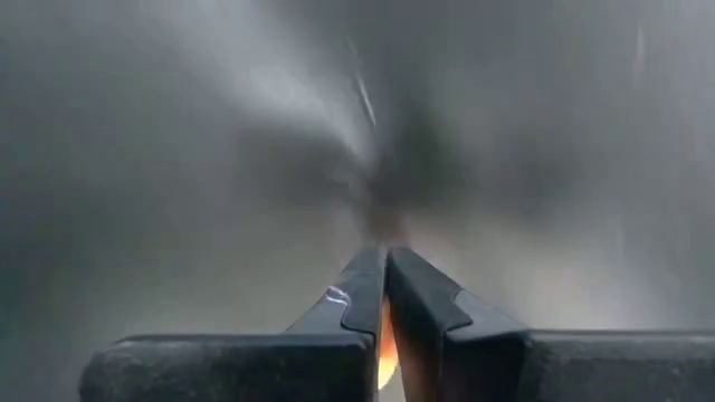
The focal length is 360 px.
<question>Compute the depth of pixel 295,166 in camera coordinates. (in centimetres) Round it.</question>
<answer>I'd estimate 14 cm.</answer>
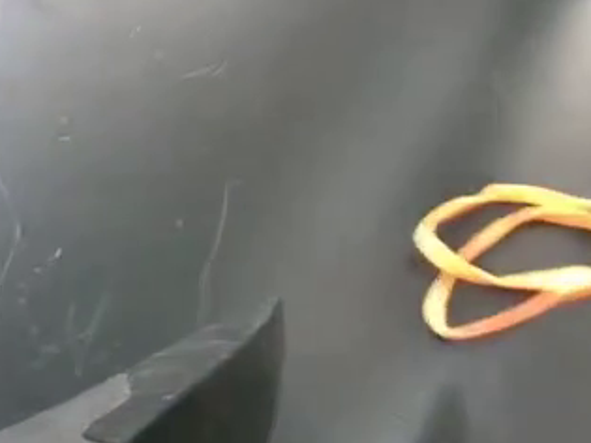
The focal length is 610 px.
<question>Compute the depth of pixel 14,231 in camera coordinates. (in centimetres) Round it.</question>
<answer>I'd estimate 19 cm.</answer>
